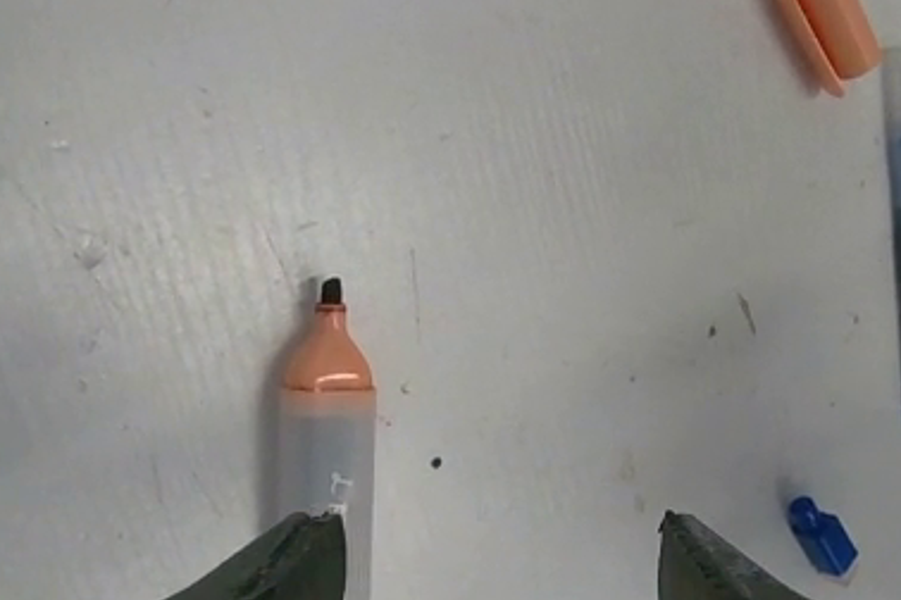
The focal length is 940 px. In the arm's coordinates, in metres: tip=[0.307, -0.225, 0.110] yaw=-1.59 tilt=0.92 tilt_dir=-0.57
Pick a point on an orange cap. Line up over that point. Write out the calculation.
Orange cap: at (821, 10)
Spot straight below the gripper: (304, 460)
Error right in the picture ≈ 0.164 m
Error up in the picture ≈ 0.124 m
Picture right, in the arm's axes = (cos(yaw), sin(yaw)) = (cos(-1.59), sin(-1.59)) = (-0.019, -1.000)
Picture up, in the arm's axes = (-sin(yaw), cos(yaw)) = (1.000, -0.019)
Move = error right * picture right + error up * picture up = 0.164 * (-0.019, -1.000) + 0.124 * (1.000, -0.019) = (0.121, -0.166) m
New position = tip + move = (0.307, -0.225) + (0.121, -0.166) = (0.428, -0.391) m
Length of the move = sqrt(0.121^2 + (-0.166)^2) = 0.205 m
Already lined up (within 0.02 m)? 0.205 >= 0.02, so no
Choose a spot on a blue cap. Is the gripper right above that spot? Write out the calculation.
Blue cap: at (821, 534)
Spot straight below the gripper: (304, 460)
Error right in the picture ≈ 0.191 m
Error up in the picture ≈ -0.045 m
Picture right, in the arm's axes = (cos(yaw), sin(yaw)) = (cos(-1.59), sin(-1.59)) = (-0.019, -1.000)
Picture up, in the arm's axes = (-sin(yaw), cos(yaw)) = (1.000, -0.019)
Move = error right * picture right + error up * picture up = 0.191 * (-0.019, -1.000) + (-0.045) * (1.000, -0.019) = (-0.049, -0.190) m
New position = tip + move = (0.307, -0.225) + (-0.049, -0.190) = (0.258, -0.415) m
Length of the move = sqrt((-0.049)^2 + (-0.190)^2) = 0.196 m
Lined up (within 0.02 m)? 0.196 >= 0.02, so no
